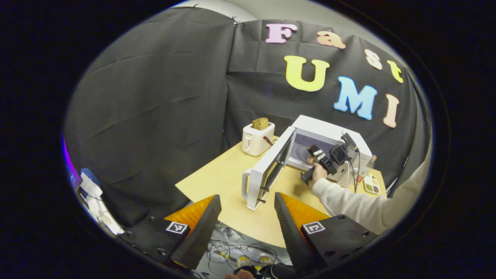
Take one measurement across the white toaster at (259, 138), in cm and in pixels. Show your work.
Actual size ~ 17.4 cm
Opposite edges: (242, 137), (272, 140)
Size in the image = sqrt((272 - 242)**2 + (140 - 137)**2) = 30 px
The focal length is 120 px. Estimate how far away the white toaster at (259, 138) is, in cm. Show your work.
Distance from the camera = focal length * actual size / size in the image = 120 * 17.4 / 30 = 69.6 cm
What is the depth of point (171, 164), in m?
0.77
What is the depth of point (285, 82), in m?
0.83
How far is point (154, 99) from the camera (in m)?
0.53
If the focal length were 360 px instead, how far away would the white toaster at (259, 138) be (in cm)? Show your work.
Distance from the camera = focal length * actual size / size in the image = 360 * 17.4 / 30 = 208.8 cm
